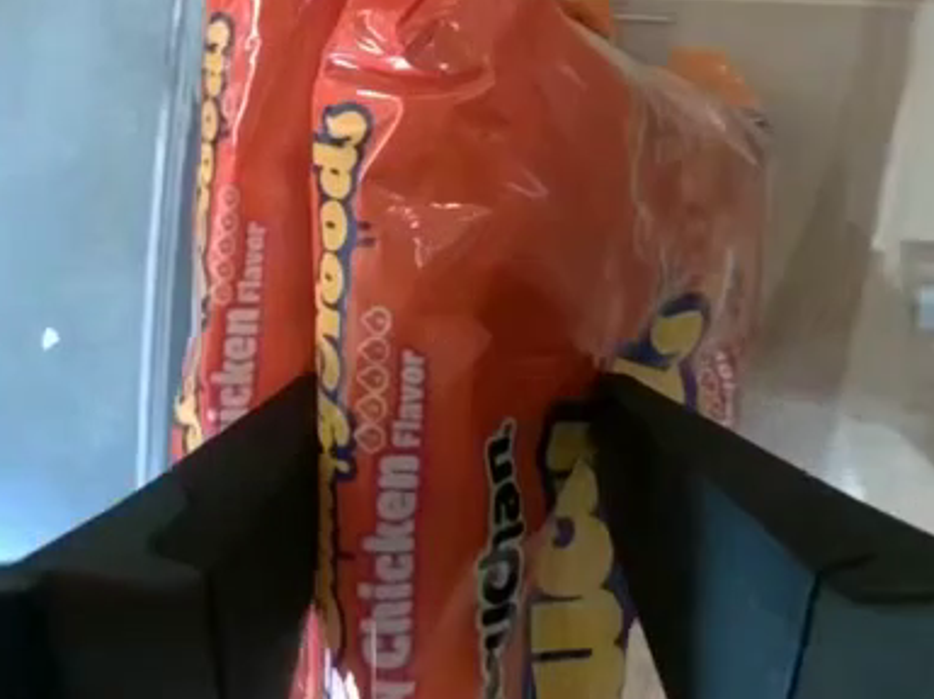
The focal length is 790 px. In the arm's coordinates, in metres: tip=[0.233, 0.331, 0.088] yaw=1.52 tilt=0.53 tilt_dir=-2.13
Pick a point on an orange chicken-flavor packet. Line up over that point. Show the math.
Orange chicken-flavor packet: at (445, 319)
Spot straight below the gripper: (473, 413)
Offset right in the image ≈ 0.009 m, ignoring height (the point only appears left of the landing spot because of the viewpoint)
Offset up in the image ≈ 0.017 m
Image right, in the arm's axes = (cos(yaw), sin(yaw)) = (cos(1.52), sin(1.52)) = (0.051, 0.999)
Image up, in the arm's axes = (-sin(yaw), cos(yaw)) = (-0.999, 0.051)
Move = offset right × image right + offset up × image up = 0.009 × (0.051, 0.999) + 0.017 × (-0.999, 0.051) = (-0.017, 0.010) m
Goal = tip + move = (0.233, 0.331) + (-0.017, 0.010) = (0.216, 0.341) m
Length of the move = √((-0.017)² + 0.010²) = 0.01972 m
Lined up already (within 0.02 m)? 0.01972 < 0.02, so yes
